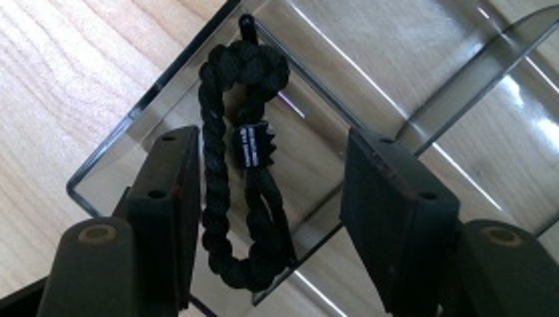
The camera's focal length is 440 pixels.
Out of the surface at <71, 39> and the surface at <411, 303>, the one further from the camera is the surface at <71, 39>.
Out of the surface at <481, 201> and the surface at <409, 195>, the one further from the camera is the surface at <481, 201>.
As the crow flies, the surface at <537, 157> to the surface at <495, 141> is 0.015 m.
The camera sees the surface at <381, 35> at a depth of 0.140 m.
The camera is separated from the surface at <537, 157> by 0.150 m.
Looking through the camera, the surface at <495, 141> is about 0.149 m away.
